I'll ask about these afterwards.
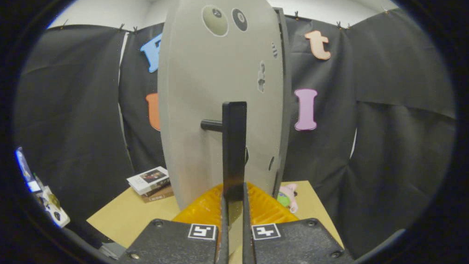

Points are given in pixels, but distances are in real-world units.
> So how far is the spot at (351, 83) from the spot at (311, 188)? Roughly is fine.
905 mm.
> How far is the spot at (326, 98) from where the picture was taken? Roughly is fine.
897 mm.
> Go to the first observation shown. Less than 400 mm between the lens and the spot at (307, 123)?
Nope.
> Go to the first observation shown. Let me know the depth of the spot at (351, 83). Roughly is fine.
831 mm.
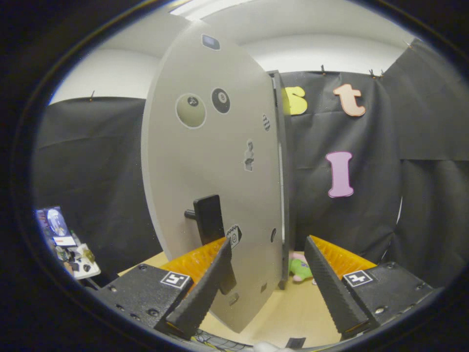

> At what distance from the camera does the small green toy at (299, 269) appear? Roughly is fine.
547 mm.
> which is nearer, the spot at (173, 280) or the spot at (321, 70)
The spot at (173, 280).
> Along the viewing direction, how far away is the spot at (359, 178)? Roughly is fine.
758 mm.
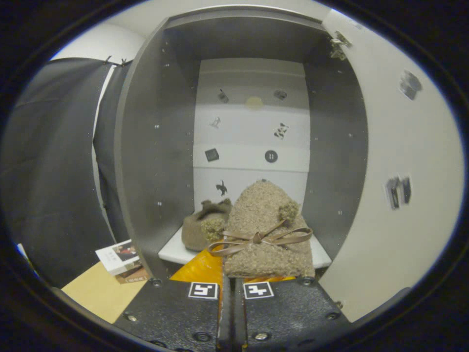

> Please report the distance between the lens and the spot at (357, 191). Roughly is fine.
205 mm.
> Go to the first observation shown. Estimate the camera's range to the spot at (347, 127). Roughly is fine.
914 mm.
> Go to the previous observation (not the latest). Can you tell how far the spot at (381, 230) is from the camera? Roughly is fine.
673 mm.
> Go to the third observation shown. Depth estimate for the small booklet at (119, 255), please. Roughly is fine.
424 mm.
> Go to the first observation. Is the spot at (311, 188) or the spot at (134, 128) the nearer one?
The spot at (311, 188).
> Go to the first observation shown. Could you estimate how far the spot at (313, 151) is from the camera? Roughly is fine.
1006 mm.
